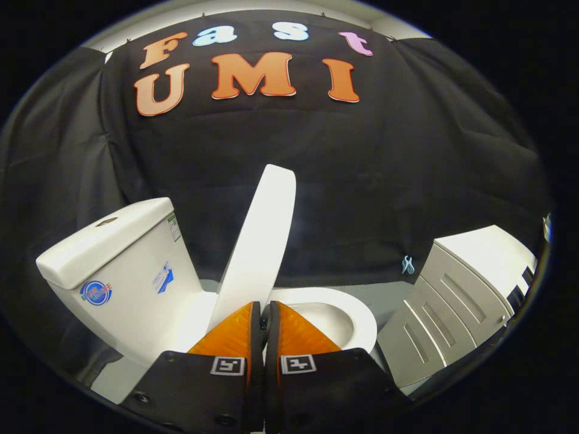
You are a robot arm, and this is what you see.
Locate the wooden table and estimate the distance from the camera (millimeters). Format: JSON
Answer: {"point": null, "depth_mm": null}
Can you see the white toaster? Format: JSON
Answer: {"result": false}
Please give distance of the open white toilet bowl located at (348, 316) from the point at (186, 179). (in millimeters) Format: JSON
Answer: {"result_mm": 1023}
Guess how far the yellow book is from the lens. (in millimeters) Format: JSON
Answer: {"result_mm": null}
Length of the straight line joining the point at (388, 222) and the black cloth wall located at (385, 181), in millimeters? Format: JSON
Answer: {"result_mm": 300}
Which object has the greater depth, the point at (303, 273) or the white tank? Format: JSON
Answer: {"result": "point at (303, 273)"}
